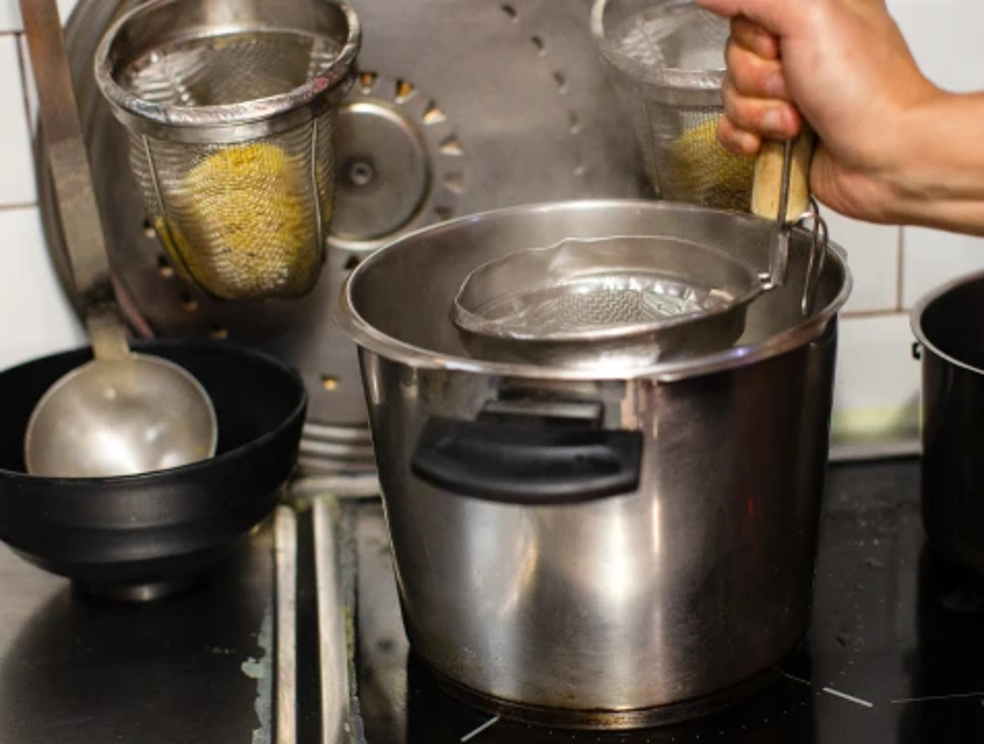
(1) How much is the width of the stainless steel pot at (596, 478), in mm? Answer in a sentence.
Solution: In reality, the stainless steel pot at (596, 478) is 262 millimeters wide.
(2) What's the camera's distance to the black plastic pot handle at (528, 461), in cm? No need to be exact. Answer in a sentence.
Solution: Along the camera's viewing axis, the black plastic pot handle at (528, 461) is 98 centimeters out.
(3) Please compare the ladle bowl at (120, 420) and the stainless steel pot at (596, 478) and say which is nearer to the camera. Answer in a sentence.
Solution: Of the ladle bowl at (120, 420) and the stainless steel pot at (596, 478), the lower depth value goes to the stainless steel pot.
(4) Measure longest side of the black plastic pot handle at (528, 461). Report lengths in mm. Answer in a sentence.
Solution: The object referred to as the black plastic pot handle at (528, 461) is roughly 101 millimeters long.
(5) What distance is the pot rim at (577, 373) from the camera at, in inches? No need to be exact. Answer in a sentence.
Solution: Along the camera's viewing axis, the pot rim at (577, 373) is 38 inches out.
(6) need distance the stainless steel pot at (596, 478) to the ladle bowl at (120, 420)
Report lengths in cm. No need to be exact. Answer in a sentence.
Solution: From the stainless steel pot at (596, 478) to the ladle bowl at (120, 420) it is 35 centimeters.
